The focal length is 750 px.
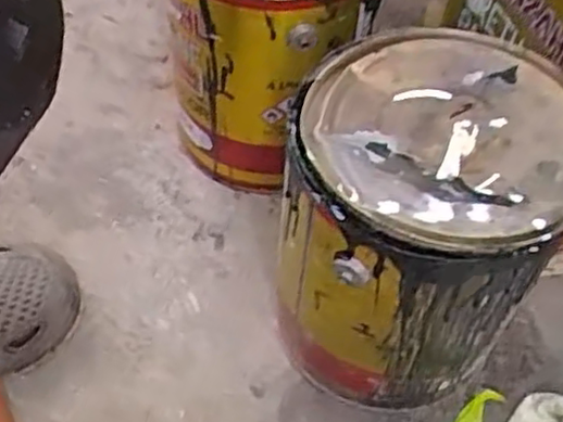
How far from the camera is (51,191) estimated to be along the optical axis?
63.0 cm

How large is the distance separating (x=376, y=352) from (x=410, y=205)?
11.8 centimetres

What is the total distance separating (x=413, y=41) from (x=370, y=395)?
229 mm

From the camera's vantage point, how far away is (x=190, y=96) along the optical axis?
1.892 feet

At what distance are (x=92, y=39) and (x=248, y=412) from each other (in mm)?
404

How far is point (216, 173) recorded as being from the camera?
2.045ft

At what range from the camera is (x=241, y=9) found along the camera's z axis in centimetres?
47.2

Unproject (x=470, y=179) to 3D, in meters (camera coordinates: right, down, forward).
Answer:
(0.094, -0.015, 0.385)

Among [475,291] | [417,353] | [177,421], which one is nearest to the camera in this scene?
[475,291]

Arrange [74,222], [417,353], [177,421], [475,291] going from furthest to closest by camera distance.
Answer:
[74,222]
[177,421]
[417,353]
[475,291]

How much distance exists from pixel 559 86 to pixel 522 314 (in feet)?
0.65

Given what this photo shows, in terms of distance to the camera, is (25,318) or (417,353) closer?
(417,353)

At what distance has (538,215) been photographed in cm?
36.3

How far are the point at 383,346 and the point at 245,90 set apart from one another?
20.5 centimetres

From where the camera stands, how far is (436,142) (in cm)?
40.2

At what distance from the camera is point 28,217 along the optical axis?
2.014 feet

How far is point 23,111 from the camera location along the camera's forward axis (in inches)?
10.43

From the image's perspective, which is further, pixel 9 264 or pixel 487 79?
pixel 9 264

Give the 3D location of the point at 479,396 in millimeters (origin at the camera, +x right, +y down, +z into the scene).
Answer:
(136, 128, 522)

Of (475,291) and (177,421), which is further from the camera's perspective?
(177,421)

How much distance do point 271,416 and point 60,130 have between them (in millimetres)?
328

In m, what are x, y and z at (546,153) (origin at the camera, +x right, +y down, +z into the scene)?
(0.132, -0.028, 0.389)

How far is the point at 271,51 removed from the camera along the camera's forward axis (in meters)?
0.49
